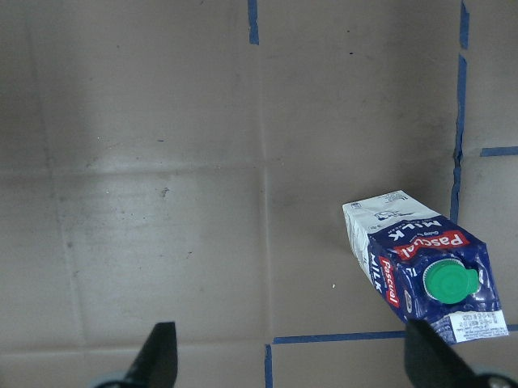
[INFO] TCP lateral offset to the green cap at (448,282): right 5 inches
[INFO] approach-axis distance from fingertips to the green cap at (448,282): 5 inches
